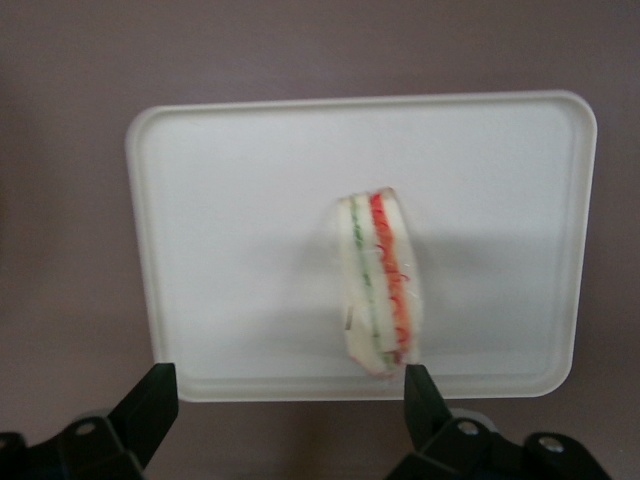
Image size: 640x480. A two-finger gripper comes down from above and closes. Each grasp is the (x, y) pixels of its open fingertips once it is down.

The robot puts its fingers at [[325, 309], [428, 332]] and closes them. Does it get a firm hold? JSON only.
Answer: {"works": true}

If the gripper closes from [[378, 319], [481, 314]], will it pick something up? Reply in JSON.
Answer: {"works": false, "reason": "finger_hits_object"}

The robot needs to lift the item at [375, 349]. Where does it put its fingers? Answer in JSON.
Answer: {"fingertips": [[330, 285], [429, 278]]}

